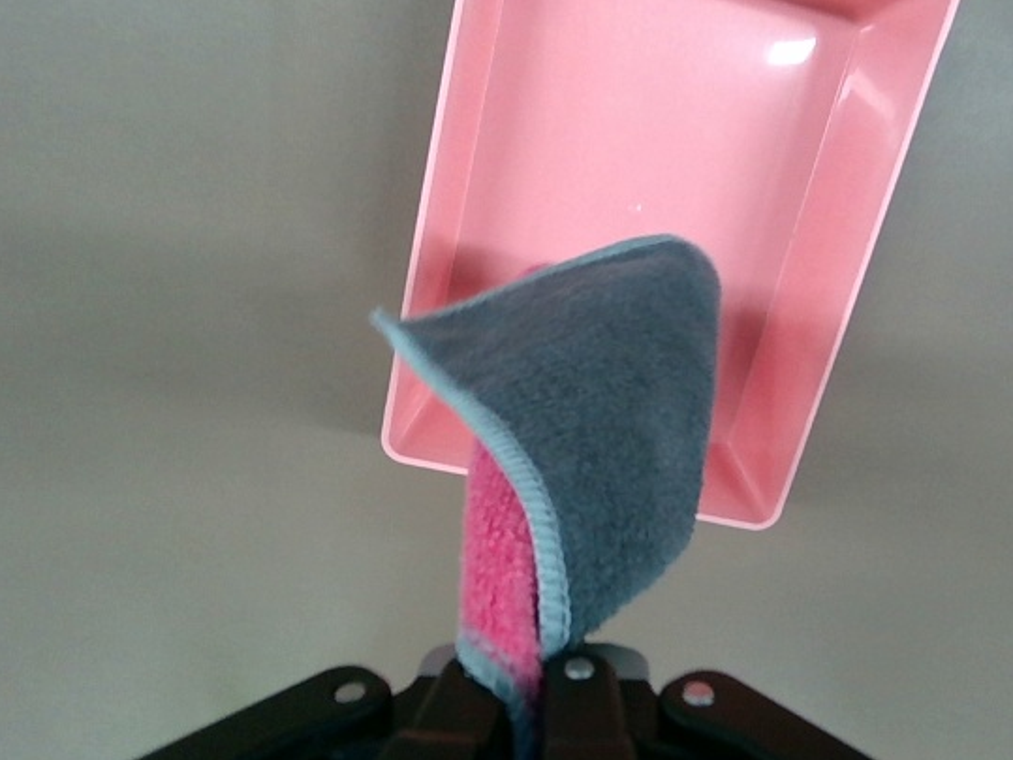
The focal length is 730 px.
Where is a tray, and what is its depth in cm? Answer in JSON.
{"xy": [696, 68], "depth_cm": 44.9}
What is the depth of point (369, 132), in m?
0.452
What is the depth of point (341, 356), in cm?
49.4
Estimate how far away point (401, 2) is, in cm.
43.2
